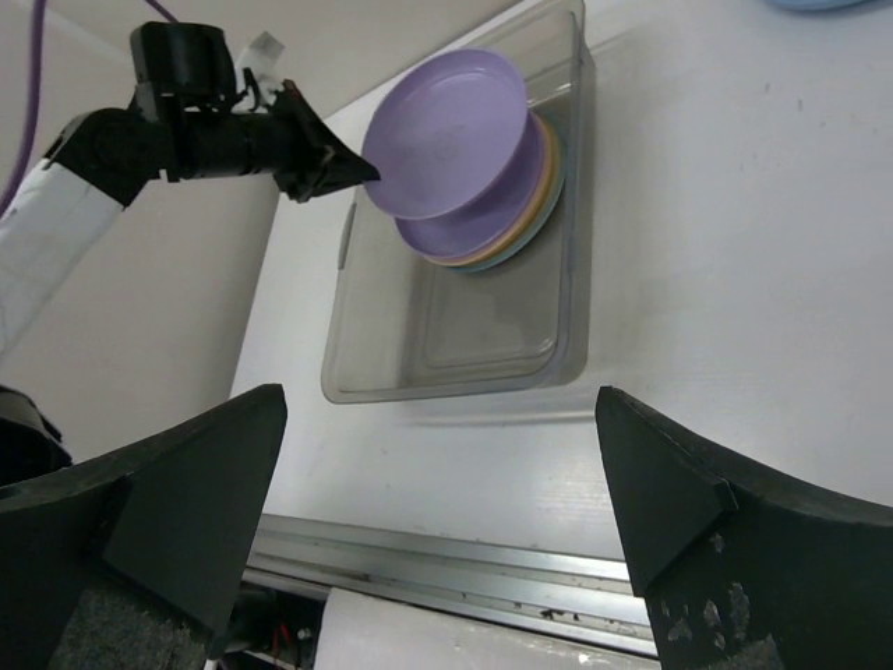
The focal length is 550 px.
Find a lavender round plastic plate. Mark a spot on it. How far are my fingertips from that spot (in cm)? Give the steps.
Where the fingertips would meet: at (437, 401), depth ≈ 14.9 cm
Lavender round plastic plate: at (444, 133), depth ≈ 58.1 cm
Ahead = object depth - fingertip depth = 58.1 - 14.9 = 43.2 cm
Right of the fingertips ≈ -1.0 cm
Down from the fingertips ≈ -22.9 cm
Total distance = √(ahead² + right² + down²) = √(43.2² + (-1.0)² + (-22.9)²) = 48.9 cm
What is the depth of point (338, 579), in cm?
61.4
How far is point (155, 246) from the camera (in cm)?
90.9
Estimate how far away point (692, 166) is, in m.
0.493
